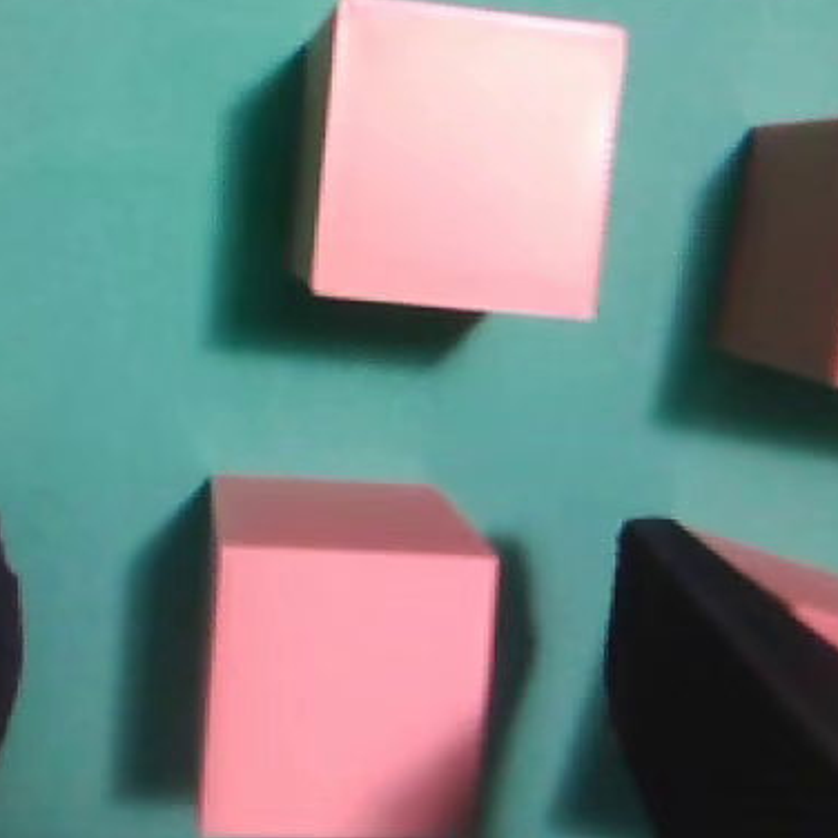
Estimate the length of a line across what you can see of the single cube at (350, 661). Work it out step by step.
Physical span ~ 3.0 cm
Endpoints: (208, 655), (495, 668)
Apparent span = sqrt((495 - 208)**2 + (668 - 655)**2) = 287 px
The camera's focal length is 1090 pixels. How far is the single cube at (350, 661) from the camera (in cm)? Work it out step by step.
Distance = focal length * physical span / apparent span = 1090 * 3.0 / 287 = 11.4 cm
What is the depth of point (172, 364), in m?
0.140
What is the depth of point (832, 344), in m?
0.123
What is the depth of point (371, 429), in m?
0.144
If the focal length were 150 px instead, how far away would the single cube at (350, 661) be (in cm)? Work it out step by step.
Distance = focal length * physical span / apparent span = 150 * 3.0 / 287 = 1.6 cm
